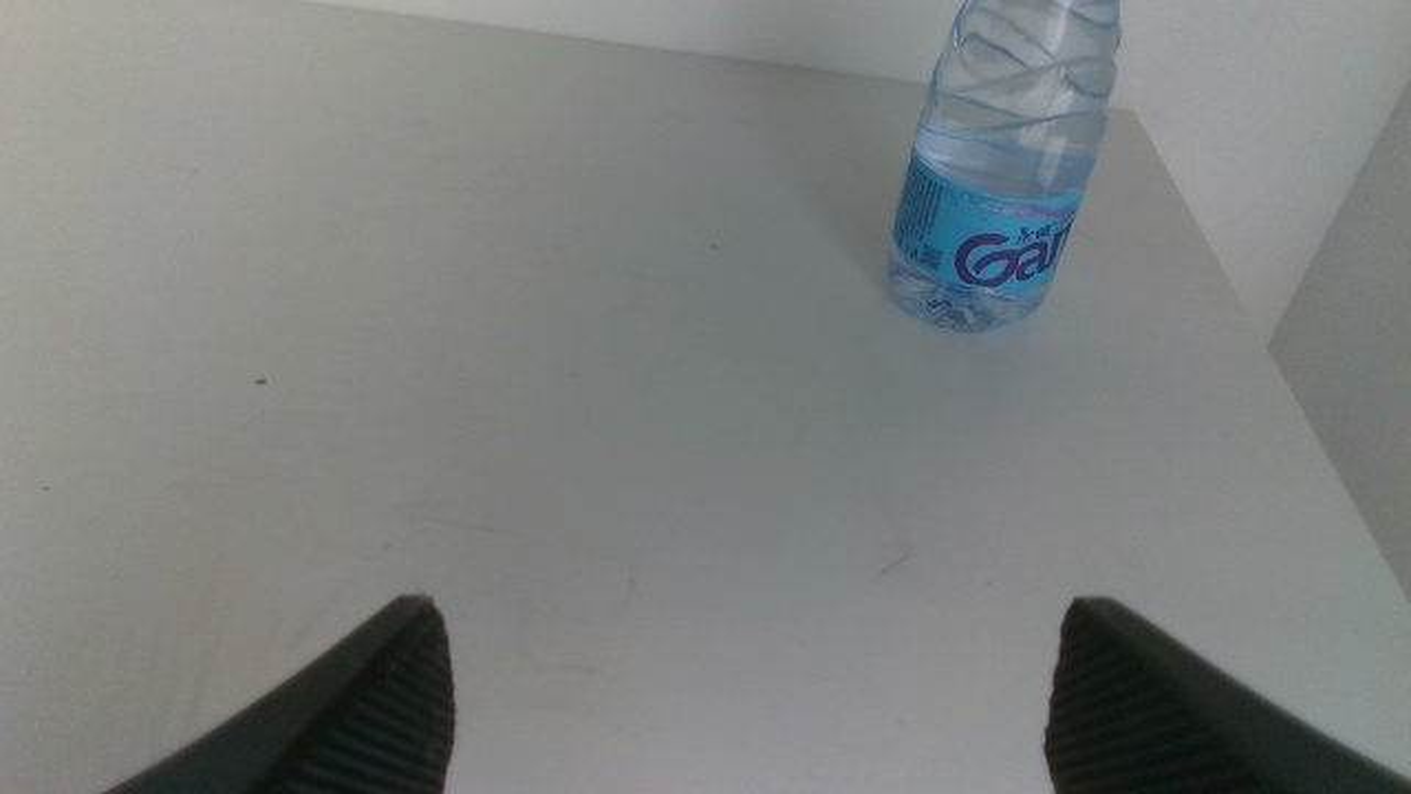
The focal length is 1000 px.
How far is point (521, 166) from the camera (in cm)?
46.8
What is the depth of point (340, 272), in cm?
38.6
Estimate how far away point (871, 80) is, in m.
0.597
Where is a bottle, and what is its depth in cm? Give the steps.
Position in the image: (1010, 129)
Opposite edges: (918, 136), (1087, 178)
Apparent size = √((1087 - 918)² + (178 - 136)²) = 174 px
Actual size ≈ 6.3 cm
Depth = focal length × actual size / apparent size = 1000 × 6.3 / 174 = 36.2 cm
